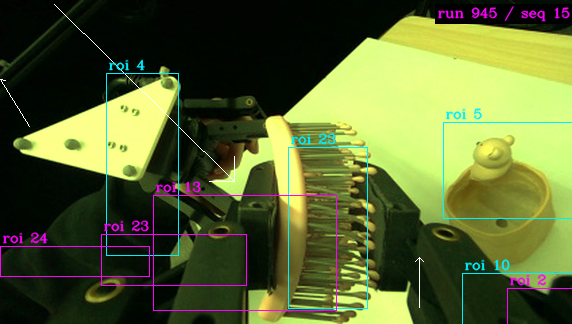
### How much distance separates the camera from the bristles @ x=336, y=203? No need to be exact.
around 4 inches

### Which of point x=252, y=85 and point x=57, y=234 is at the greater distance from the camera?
point x=252, y=85

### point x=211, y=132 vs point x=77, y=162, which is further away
point x=211, y=132

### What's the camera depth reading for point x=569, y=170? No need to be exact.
around 11 inches

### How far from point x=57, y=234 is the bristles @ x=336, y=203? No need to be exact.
around 12 inches

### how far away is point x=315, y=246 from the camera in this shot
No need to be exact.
around 3 inches

